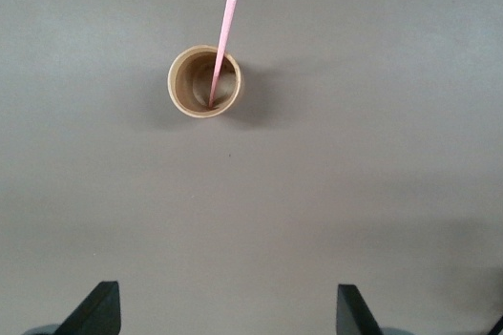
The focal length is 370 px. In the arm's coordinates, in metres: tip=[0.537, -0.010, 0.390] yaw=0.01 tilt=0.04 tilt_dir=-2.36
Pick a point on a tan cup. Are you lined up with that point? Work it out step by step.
Tan cup: pixel (203, 83)
Spot straight below the gripper: (253, 160)
Gap right in the image ~ -0.068 m
Gap up in the image ~ 0.113 m
Image right, in the arm's axes = (cos(yaw), sin(yaw)) = (cos(0.01), sin(0.01)) = (1.000, 0.010)
Image up, in the arm's axes = (-sin(yaw), cos(yaw)) = (-0.010, 1.000)
Move = gap right * image right + gap up * image up = -0.068 * (1.000, 0.010) + 0.113 * (-0.010, 1.000) = (-0.069, 0.112) m
Target = tip + move = (0.537, -0.010) + (-0.069, 0.112) = (0.468, 0.102) m
Length of the move = sqrt((-0.069)**2 + 0.112**2) = 0.132 m
Lined up (within 0.02 m)? 0.132 >= 0.02, so no
